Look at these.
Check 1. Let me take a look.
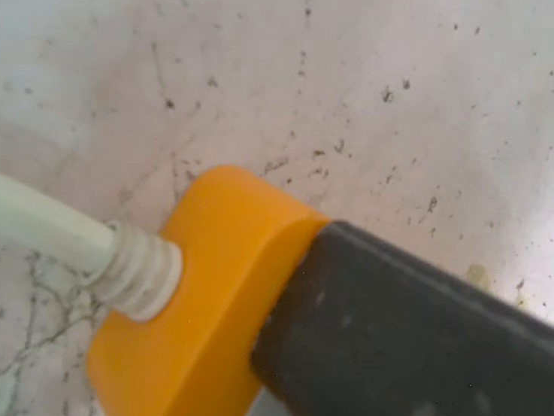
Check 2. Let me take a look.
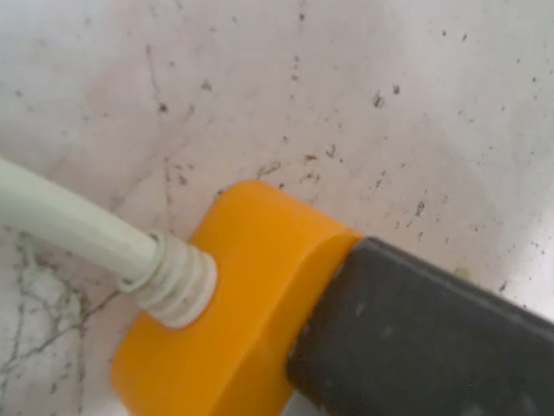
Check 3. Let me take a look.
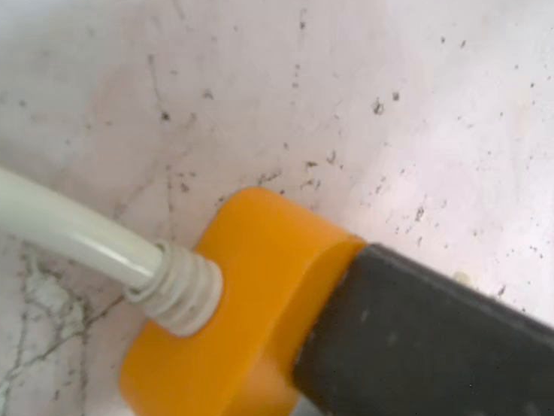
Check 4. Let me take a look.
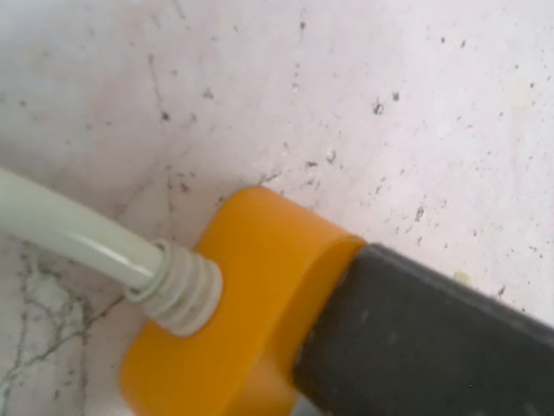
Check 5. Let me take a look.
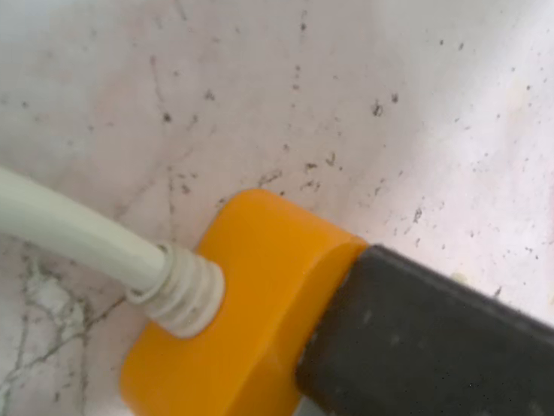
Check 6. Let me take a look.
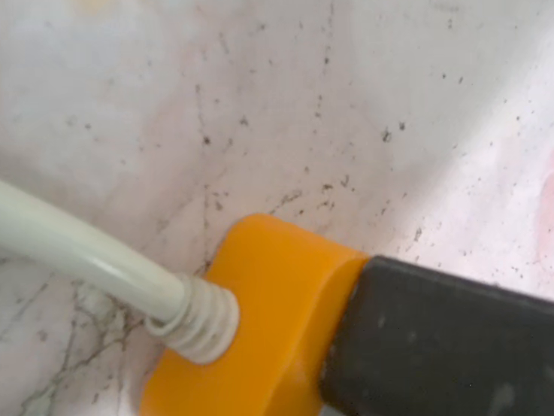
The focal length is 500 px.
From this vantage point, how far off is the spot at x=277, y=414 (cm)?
Approx. 9.0 centimetres
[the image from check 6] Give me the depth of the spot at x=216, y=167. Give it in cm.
Approx. 10.5 centimetres
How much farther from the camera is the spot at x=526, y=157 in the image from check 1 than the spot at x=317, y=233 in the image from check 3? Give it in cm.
6.6 centimetres
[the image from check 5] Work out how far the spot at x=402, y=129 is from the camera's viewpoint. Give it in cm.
Approx. 12.9 centimetres
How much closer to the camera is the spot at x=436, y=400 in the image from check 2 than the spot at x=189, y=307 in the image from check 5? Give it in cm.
2.6 centimetres
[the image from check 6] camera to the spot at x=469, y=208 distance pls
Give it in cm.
Approx. 16.5 centimetres
